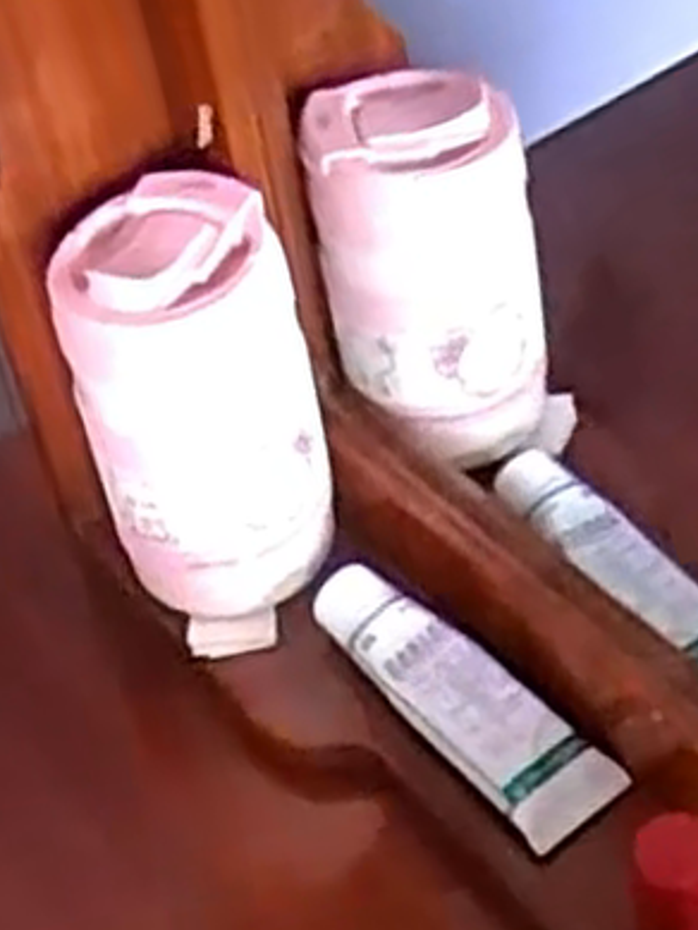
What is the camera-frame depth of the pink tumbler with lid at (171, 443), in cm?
62.4
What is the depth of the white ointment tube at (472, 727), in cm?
61.2
